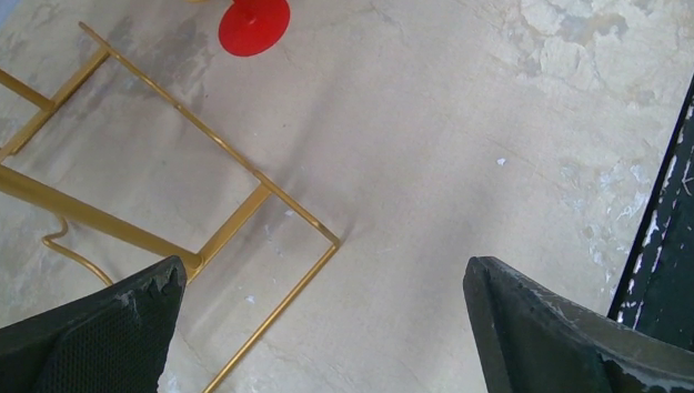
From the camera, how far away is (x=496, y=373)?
0.13 m

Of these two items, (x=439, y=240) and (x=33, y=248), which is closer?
(x=439, y=240)

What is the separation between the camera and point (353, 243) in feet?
1.16

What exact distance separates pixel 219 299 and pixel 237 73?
20.3 centimetres

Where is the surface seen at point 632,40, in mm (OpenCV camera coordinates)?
(210, -115, 340)

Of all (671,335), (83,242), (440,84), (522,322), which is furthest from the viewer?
(83,242)

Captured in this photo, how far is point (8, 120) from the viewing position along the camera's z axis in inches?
20.10

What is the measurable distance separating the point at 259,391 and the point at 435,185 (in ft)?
0.63

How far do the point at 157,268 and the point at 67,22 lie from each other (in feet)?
1.74

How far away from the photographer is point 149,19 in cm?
49.9

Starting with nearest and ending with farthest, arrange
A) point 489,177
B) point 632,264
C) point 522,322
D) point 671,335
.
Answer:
point 522,322 < point 671,335 < point 632,264 < point 489,177

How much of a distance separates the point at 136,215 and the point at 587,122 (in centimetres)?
37.1

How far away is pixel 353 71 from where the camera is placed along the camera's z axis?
40.2 centimetres

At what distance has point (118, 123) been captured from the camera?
461 mm

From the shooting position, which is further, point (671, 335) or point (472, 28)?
point (472, 28)

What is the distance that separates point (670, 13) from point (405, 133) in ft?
0.70

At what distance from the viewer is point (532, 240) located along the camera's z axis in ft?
1.04

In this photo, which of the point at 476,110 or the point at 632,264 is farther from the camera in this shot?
the point at 476,110

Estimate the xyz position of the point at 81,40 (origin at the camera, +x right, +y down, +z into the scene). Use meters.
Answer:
(-0.289, -0.170, 0.520)

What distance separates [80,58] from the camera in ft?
1.68

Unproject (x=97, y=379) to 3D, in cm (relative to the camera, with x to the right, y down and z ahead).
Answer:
(-5.2, 3.8, 10.1)

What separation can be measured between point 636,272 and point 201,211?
1.055ft

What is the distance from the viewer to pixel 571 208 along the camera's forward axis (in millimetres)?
316
